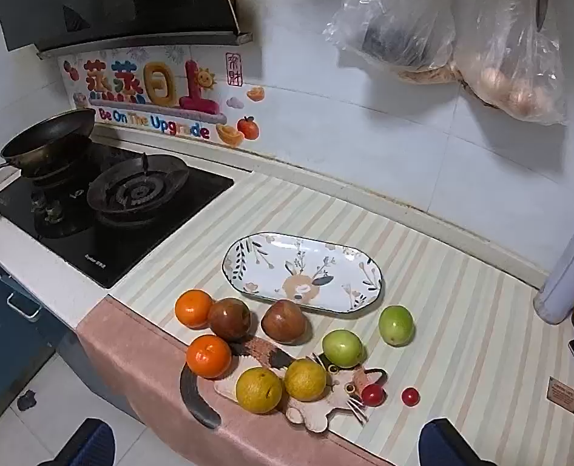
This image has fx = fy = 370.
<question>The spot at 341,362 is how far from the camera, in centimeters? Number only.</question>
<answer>51.0</answer>
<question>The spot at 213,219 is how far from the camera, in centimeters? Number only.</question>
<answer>79.7</answer>
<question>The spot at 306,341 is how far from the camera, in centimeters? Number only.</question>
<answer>56.6</answer>
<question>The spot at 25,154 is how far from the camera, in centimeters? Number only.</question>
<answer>81.7</answer>
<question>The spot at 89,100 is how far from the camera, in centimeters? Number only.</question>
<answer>112.1</answer>
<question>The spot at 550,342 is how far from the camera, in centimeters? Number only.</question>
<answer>56.5</answer>
